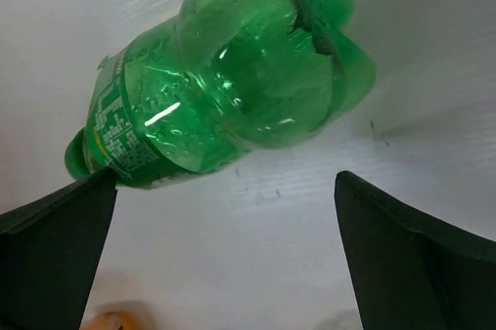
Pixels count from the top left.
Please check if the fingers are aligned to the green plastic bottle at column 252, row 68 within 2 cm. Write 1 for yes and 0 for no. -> 0
